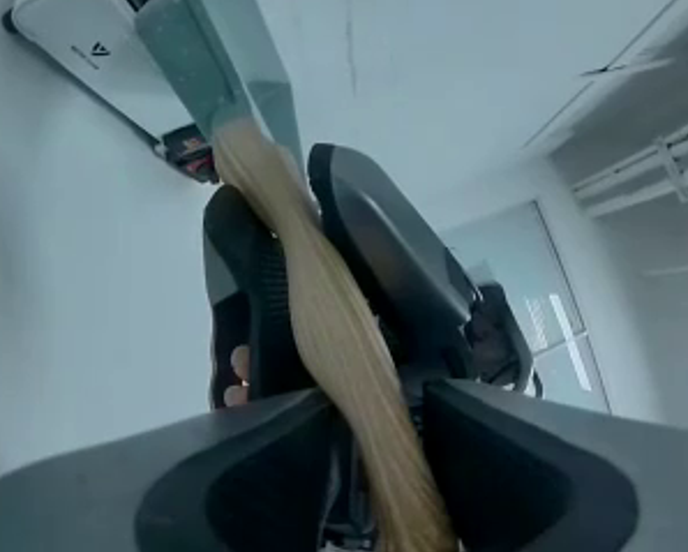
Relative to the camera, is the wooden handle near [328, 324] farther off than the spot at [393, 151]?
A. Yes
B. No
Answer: B.
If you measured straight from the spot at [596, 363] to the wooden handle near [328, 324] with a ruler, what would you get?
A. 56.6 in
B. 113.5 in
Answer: B.
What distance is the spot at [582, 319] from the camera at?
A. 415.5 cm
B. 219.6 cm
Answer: B.
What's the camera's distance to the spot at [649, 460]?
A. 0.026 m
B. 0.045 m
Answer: B.
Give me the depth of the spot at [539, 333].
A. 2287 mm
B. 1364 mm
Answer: A.
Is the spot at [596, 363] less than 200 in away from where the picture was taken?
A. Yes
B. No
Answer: A.
